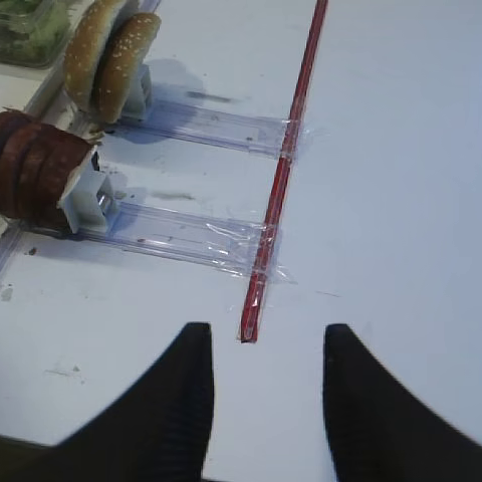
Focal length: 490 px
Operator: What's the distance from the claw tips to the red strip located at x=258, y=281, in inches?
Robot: About 8.0 in.
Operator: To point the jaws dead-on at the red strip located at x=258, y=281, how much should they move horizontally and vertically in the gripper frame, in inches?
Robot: Left: 0.2 in, down: 3.1 in.
